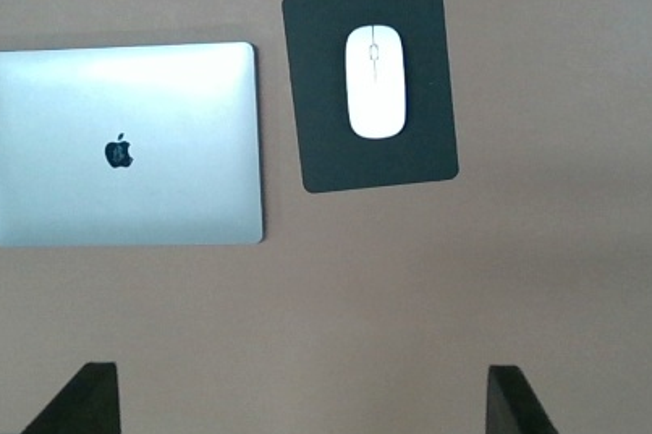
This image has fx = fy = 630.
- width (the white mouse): 57 mm.
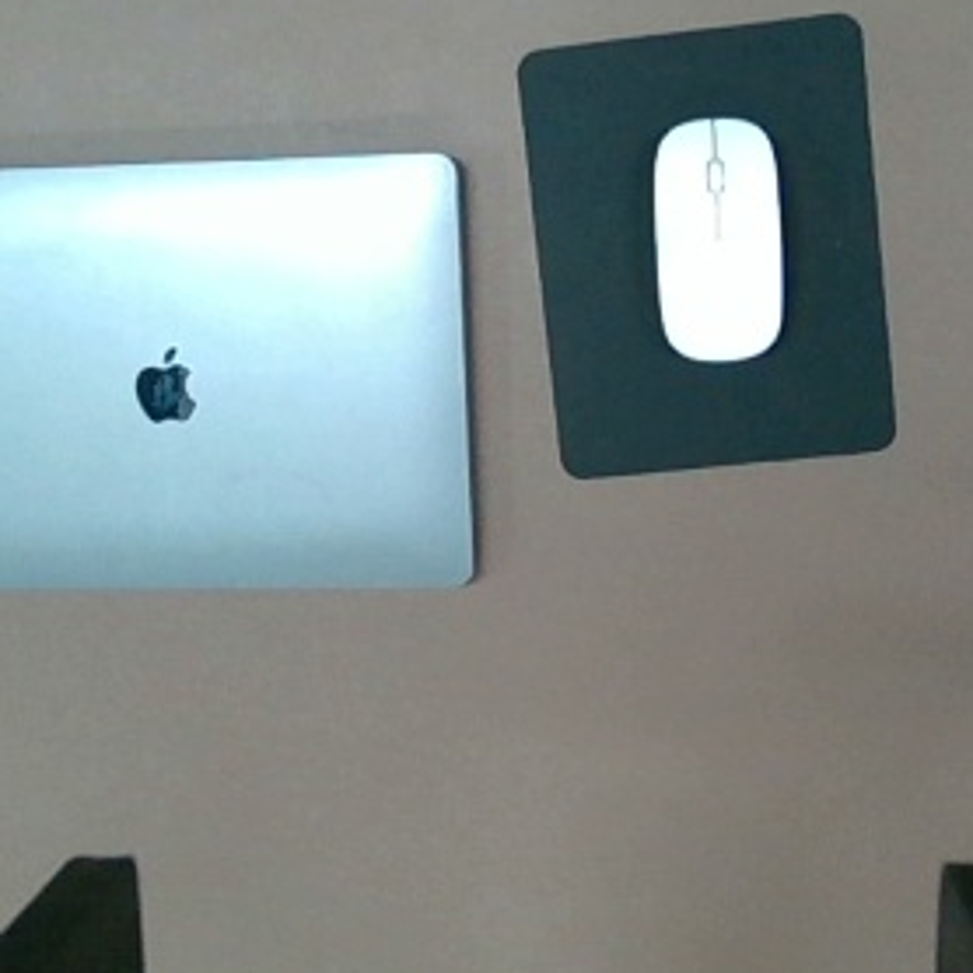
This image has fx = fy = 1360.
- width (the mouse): 59 mm.
